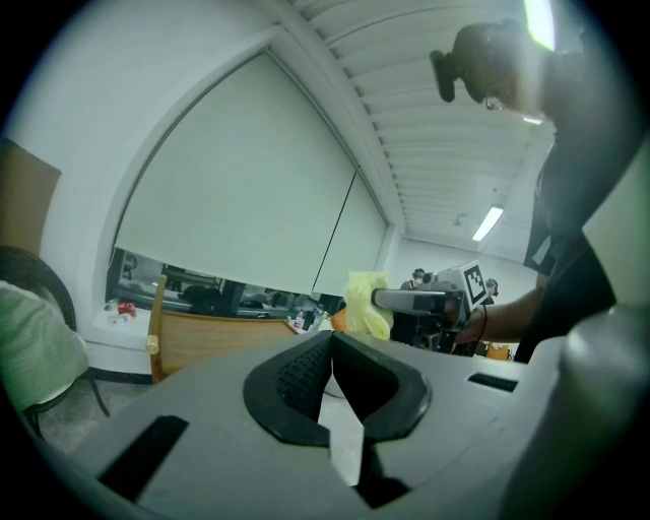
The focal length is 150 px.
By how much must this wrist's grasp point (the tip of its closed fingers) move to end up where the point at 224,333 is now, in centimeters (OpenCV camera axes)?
(-43.0, 26.1, 41.1)

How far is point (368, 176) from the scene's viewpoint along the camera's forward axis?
2109mm

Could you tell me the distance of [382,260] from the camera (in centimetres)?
316.8

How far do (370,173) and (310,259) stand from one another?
1547 mm

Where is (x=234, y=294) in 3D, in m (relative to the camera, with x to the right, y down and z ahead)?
(-0.731, 0.287, 1.067)

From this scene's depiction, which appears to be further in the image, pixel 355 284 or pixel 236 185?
pixel 236 185

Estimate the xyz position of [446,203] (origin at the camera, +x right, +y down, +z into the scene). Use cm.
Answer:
(208.5, -94.7, 223.3)

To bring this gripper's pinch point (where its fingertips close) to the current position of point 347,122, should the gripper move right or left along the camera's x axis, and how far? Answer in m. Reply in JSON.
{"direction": "right", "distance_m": 0.205}

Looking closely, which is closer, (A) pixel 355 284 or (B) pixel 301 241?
(A) pixel 355 284

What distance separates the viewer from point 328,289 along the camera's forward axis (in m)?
2.00

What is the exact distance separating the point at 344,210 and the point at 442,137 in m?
1.52

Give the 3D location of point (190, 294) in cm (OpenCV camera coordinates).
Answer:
(-111.5, 29.9, 97.9)

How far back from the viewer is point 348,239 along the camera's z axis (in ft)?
7.01

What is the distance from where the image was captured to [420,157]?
1693mm

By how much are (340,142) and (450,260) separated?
3.44m

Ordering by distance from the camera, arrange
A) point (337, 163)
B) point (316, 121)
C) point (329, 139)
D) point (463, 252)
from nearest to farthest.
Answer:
point (316, 121) → point (329, 139) → point (337, 163) → point (463, 252)

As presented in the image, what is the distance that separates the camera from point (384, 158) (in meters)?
1.94

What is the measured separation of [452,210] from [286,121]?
2934mm

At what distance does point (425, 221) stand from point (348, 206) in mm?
2175

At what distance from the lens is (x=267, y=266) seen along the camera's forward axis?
1224 millimetres

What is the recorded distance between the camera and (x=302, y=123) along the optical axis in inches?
44.88

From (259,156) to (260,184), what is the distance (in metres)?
0.21

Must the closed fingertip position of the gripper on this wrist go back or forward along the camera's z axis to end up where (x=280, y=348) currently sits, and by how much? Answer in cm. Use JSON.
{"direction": "back", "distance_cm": 3.3}

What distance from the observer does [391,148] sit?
1.77 metres

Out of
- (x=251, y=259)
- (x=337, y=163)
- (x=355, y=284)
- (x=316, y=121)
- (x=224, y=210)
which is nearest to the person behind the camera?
(x=355, y=284)

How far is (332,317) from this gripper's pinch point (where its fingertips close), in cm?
164.2

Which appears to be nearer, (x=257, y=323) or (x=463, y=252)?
(x=257, y=323)
